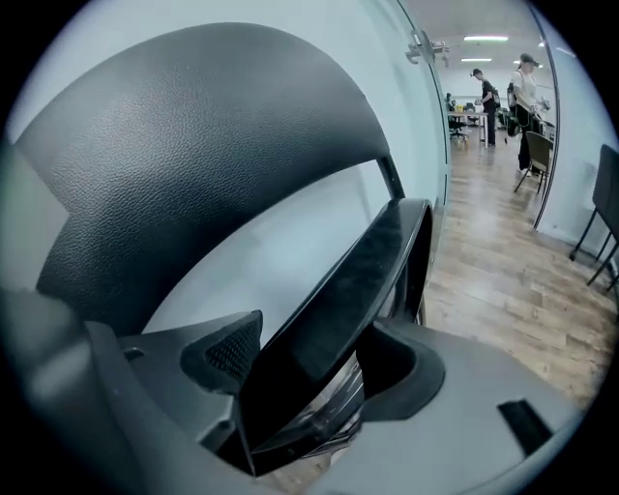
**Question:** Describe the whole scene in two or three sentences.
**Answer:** A wide-angle camera with dark rounded corners looks past grey and black gripper parts at a black chair with a textured, leather-like backrest, set against a pale wall. To the right, an opening leads along a wood-look floor into a bright room with tables, chairs and ceiling lights. Two people in caps stand in that room, one in dark clothes and the other in a light top and dark trousers.

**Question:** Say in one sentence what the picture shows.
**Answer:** A gripper's fisheye camera shows a black chair up close, with people standing in a well-lit room through an opening on the right.

**Question:** How far is point <278, 146> from the black seat at <338, 300> (m)?
**Answer:** 0.121

**Question:** Which one is more in the foreground, point <437, 267> or point <278, 146>?
**Answer:** point <278, 146>

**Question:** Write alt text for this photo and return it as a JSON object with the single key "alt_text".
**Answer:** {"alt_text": "Fisheye view from a gripper beside a black chair, with people standing in a bright room beyond an open doorway."}

